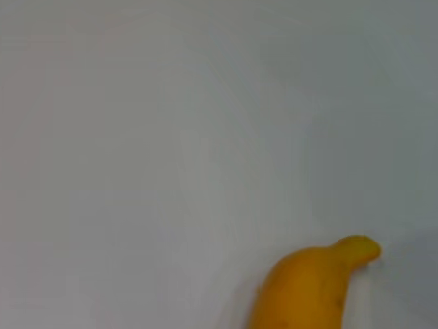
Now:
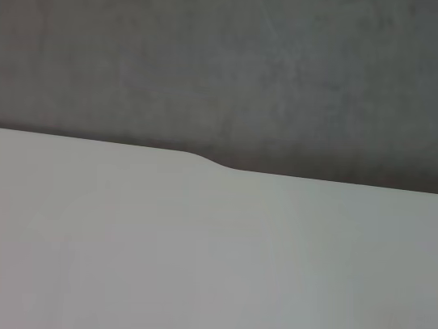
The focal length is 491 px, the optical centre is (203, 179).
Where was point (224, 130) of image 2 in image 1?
out of view
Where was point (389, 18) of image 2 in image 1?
out of view
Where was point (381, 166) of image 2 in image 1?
out of view
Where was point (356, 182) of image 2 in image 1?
out of view
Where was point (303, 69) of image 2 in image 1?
out of view
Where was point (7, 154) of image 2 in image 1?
out of view
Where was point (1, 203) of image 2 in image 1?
out of view
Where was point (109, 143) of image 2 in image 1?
out of view
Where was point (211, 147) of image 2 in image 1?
out of view
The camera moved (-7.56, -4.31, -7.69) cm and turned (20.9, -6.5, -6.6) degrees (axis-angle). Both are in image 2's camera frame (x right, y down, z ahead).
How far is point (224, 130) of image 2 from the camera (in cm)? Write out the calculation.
In image 1: out of view, so can't triangulate
Depth ≈ 55.2 cm
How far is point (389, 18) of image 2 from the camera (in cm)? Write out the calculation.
In image 1: out of view, so can't triangulate
Depth ≈ 49.0 cm
